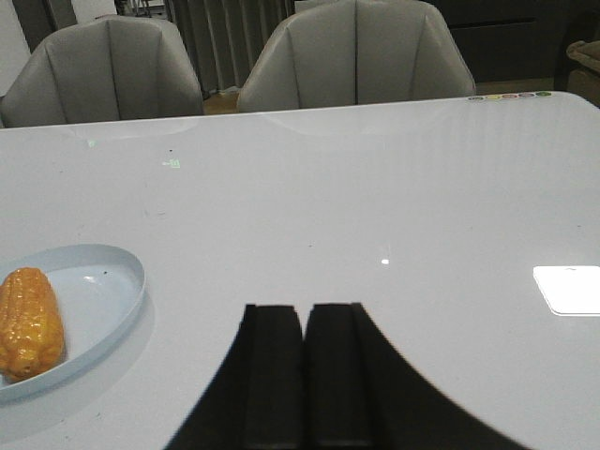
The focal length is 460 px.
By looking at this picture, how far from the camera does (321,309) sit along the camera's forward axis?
0.111m

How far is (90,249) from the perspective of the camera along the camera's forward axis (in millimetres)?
465

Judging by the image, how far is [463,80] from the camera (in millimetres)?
880

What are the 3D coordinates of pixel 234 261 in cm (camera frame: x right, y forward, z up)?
(-6.0, 44.8, -4.6)

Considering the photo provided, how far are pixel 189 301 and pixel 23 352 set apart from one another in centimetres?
12.7

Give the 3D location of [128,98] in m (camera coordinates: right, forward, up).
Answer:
(-0.422, 1.167, 0.290)

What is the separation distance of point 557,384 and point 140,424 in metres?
0.267

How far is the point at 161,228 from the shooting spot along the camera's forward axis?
0.517 meters

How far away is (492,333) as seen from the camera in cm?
33.8

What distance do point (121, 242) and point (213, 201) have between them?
118 millimetres

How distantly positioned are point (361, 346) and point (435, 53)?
0.926 m

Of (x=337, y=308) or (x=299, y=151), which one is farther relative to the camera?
(x=299, y=151)

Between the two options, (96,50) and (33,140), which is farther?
(96,50)

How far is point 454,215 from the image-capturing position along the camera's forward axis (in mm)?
485

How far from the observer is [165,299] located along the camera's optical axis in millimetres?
407

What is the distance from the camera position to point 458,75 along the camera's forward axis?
2.901 ft

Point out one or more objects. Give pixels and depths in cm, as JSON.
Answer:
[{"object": "plate", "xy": [122, 280], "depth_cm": 43.8}, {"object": "corn", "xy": [30, 322], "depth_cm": 33.4}]

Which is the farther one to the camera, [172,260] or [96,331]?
[172,260]
